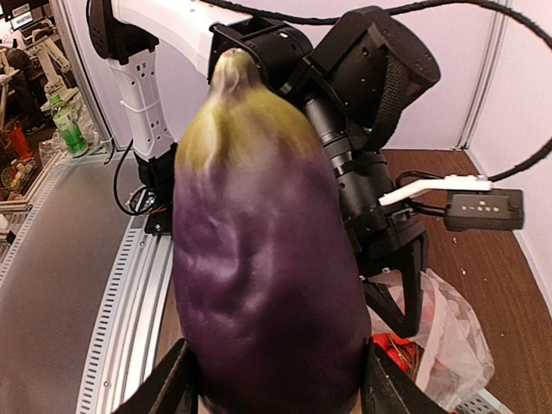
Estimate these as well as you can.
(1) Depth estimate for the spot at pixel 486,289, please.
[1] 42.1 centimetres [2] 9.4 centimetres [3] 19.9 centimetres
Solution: [1] 42.1 centimetres
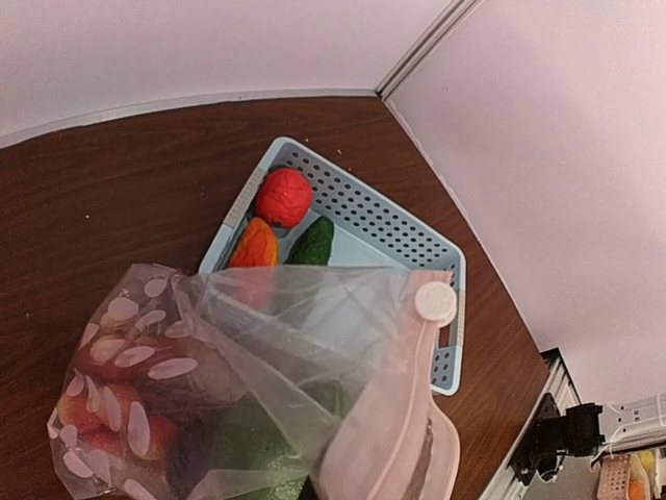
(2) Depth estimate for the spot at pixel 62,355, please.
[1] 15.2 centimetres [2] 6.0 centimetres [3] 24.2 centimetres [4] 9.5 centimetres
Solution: [3] 24.2 centimetres
